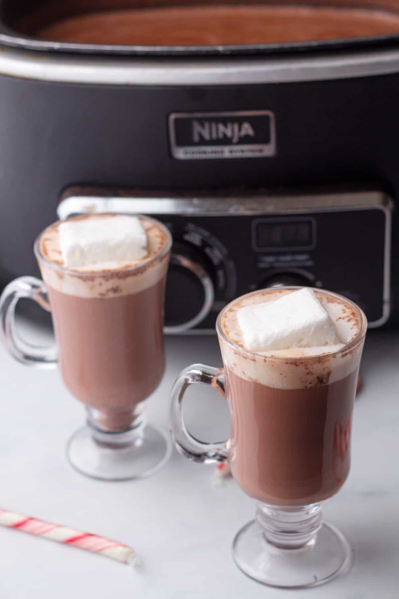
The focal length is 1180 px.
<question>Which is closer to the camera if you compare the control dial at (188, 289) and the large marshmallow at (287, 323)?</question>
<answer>The large marshmallow.</answer>
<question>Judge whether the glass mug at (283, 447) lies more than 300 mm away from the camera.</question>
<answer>Yes.</answer>
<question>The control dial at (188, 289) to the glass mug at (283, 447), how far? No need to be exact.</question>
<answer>About 174 mm.</answer>
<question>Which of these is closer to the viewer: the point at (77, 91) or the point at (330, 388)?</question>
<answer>The point at (330, 388).</answer>
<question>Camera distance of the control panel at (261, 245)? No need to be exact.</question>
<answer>About 733 mm.</answer>
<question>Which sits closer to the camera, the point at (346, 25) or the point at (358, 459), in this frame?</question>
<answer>The point at (358, 459).</answer>
